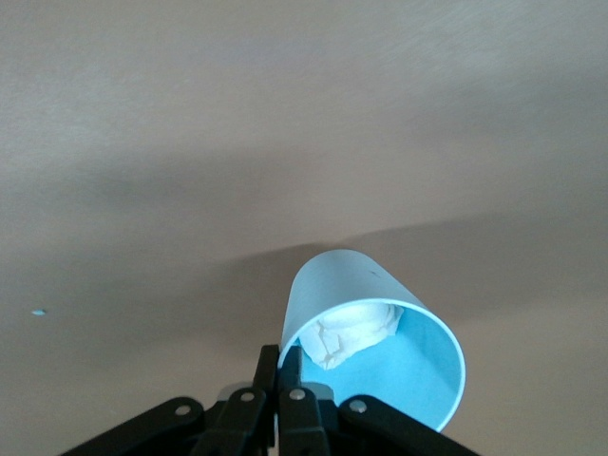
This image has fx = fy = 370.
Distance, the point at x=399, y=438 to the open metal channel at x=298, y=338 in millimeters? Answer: no open metal channel in this image
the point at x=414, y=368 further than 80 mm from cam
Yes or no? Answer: yes
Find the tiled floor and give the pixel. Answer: can't see any tiled floor
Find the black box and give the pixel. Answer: not in this picture
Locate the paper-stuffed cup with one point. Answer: x=372, y=350
